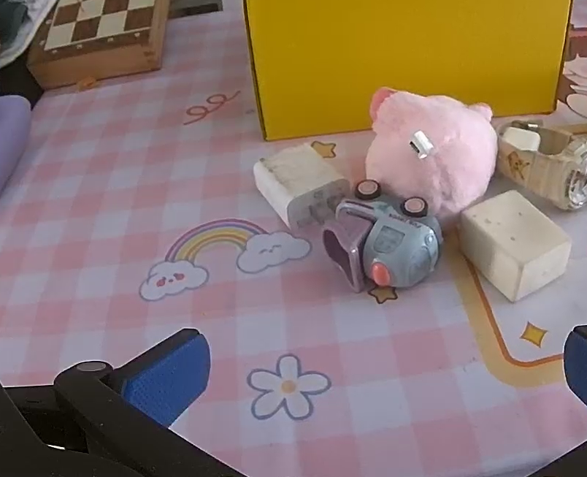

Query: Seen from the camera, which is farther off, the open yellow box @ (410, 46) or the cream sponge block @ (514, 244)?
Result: open yellow box
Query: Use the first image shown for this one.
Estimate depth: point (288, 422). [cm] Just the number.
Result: 24
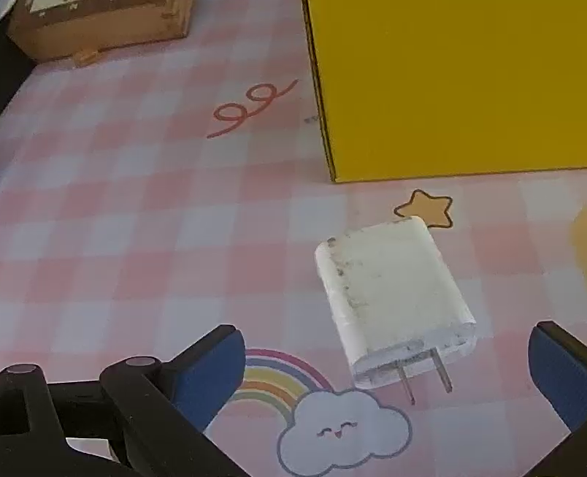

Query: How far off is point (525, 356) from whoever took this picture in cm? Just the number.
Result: 18
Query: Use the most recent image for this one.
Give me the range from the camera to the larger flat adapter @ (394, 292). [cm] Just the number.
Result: 18
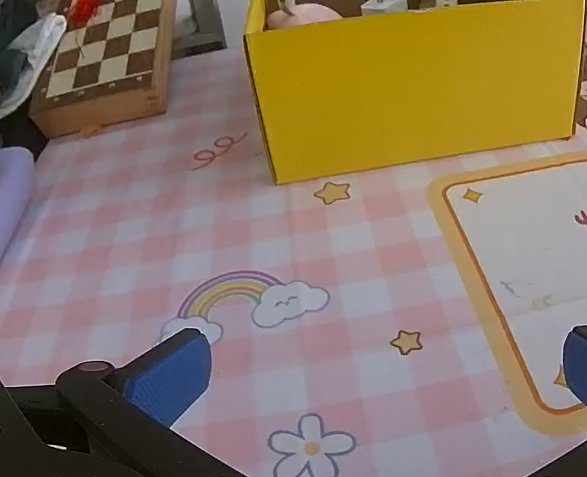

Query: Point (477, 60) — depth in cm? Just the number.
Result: 34
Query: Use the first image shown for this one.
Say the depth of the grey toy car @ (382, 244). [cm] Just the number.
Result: 27
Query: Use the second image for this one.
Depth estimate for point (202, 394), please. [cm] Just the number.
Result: 12
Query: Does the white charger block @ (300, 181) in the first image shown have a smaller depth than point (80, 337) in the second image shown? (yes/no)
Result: No
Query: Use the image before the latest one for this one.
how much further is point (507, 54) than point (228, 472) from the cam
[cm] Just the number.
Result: 12
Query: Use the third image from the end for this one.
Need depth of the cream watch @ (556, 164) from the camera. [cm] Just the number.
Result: 29
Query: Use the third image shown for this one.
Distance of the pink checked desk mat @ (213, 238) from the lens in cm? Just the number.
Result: 37
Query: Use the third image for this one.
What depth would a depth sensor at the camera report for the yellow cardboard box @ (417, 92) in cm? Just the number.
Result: 35
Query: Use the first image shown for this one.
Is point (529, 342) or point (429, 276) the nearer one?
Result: point (529, 342)
